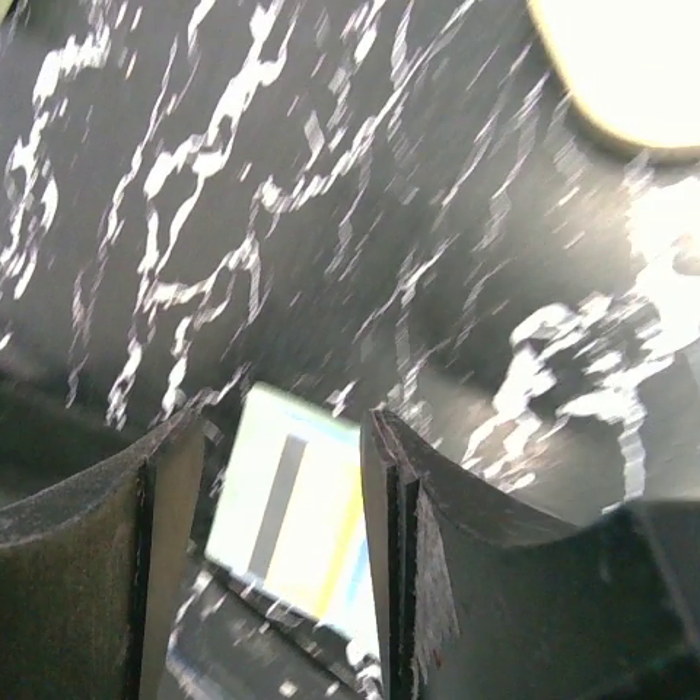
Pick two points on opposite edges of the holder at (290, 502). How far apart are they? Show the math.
Actual size ≈ 10.2 cm
Edge pixels: (290, 605), (342, 420)
Apparent size = √((342 − 290)² + (605 − 420)²) = 192 px
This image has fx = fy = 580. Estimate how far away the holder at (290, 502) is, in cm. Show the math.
Depth = focal length × actual size / apparent size = 580 × 10.2 / 192 = 30.8 cm
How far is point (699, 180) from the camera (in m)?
0.209
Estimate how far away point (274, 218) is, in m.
0.288
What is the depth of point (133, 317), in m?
0.337
